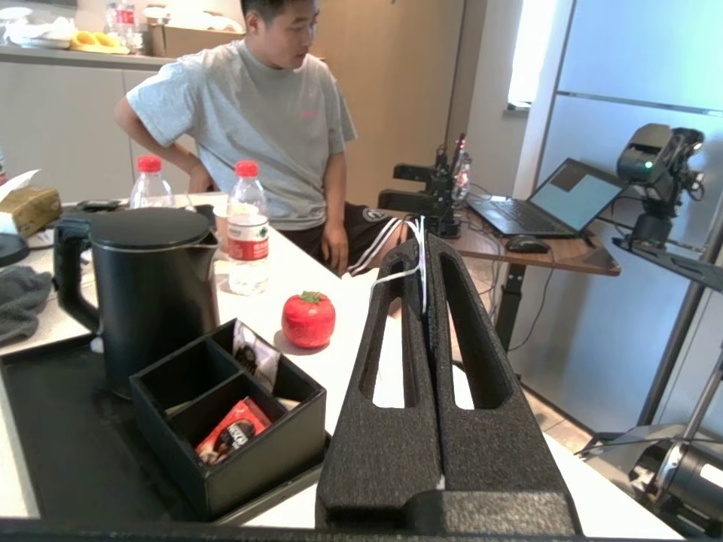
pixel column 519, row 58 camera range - 369 cm
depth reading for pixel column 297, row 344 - 66 cm
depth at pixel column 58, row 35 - 193 cm
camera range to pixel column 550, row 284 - 174 cm
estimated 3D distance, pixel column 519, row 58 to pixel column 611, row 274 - 309 cm
